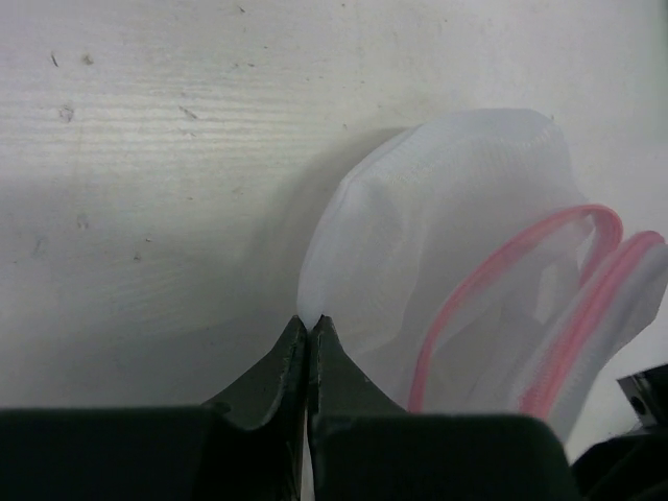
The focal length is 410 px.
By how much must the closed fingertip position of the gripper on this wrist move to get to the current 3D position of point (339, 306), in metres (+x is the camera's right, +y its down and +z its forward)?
(0.008, -0.002, 0.023)

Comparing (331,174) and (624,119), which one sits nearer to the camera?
(331,174)

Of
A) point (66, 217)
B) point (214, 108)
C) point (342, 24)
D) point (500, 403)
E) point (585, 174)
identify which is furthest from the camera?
point (585, 174)

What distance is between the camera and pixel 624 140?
342 mm

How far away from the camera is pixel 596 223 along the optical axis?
0.318 meters

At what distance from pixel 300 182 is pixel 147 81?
0.061 m

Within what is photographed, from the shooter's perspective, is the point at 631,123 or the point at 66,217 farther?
the point at 631,123

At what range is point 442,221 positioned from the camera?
0.205 metres

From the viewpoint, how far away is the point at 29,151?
10.8 cm

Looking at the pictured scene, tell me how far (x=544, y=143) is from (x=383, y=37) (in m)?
0.140

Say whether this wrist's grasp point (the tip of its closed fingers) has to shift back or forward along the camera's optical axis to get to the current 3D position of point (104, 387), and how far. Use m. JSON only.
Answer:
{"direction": "back", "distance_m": 0.022}

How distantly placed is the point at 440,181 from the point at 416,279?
0.162 ft

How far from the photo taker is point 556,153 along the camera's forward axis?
271 millimetres

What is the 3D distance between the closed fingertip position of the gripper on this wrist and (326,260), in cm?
2.8

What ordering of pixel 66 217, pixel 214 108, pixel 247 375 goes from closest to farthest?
pixel 247 375, pixel 66 217, pixel 214 108

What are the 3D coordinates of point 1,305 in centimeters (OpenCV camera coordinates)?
(-9.1, 1.4, 10.8)

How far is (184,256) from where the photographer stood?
0.136m

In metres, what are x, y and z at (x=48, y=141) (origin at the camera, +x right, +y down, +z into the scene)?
(-0.080, -0.031, 0.110)

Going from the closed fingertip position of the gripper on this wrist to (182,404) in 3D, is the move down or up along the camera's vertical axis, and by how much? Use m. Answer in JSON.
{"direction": "down", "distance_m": 0.028}

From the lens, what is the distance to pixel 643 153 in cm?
37.2

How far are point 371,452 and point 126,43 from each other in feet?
0.436

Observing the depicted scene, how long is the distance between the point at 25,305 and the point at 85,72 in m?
0.067

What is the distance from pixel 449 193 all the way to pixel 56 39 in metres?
0.165

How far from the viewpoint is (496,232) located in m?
0.236

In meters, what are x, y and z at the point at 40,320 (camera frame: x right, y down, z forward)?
(-0.085, 0.019, 0.114)

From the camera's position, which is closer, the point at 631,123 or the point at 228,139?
the point at 228,139

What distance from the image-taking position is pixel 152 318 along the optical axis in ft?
0.434
